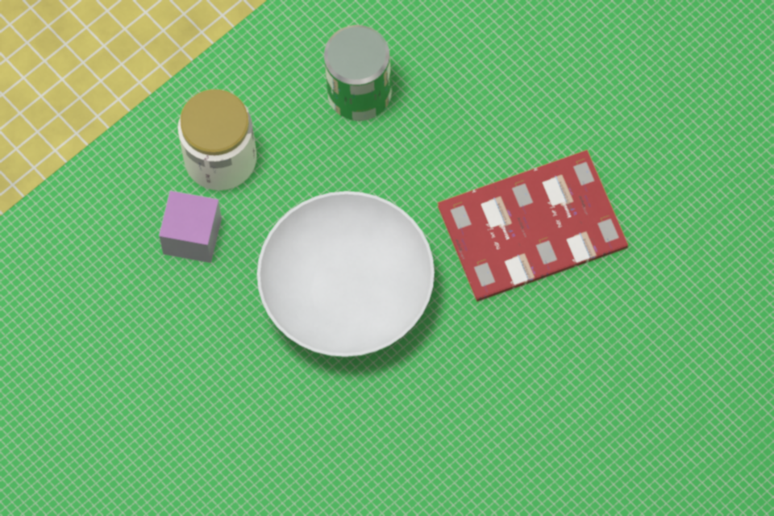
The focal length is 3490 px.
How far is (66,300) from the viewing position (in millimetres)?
3955

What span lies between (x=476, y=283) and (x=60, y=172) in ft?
1.639

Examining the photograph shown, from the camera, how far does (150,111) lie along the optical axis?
13.254 feet

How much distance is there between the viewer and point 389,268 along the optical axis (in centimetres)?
395.4

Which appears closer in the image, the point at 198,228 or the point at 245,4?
the point at 198,228

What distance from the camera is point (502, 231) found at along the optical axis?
3.963 m

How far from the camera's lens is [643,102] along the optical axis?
4030 mm

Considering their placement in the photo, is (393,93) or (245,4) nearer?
(393,93)

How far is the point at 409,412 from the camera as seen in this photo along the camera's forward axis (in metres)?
3.896

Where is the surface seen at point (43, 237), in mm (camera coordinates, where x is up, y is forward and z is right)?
(23, 3984, -392)

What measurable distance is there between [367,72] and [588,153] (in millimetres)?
276

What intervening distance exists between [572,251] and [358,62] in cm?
32.3

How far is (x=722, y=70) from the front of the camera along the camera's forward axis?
159.19 inches

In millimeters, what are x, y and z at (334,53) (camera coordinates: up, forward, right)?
(231, 3941, -60)

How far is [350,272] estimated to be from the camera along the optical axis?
395.6cm

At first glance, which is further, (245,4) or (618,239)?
(245,4)

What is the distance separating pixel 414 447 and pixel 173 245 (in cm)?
35.8
